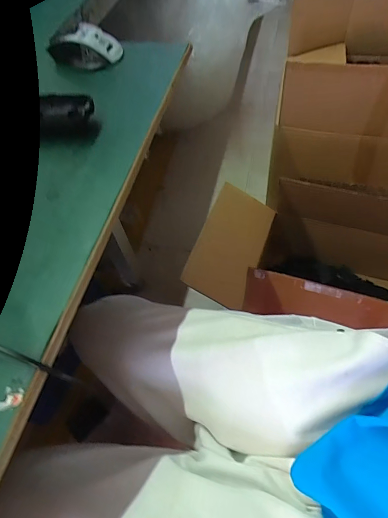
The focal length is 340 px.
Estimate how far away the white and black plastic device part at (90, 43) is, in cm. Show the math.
Edge pixels: (47, 48), (123, 48)
Physical span ≈ 10.9 cm
Span in the image = 123 - 47 = 76 px
Depth = focal length × physical span / span in the image = 340 × 10.9 / 76 = 48.8 cm
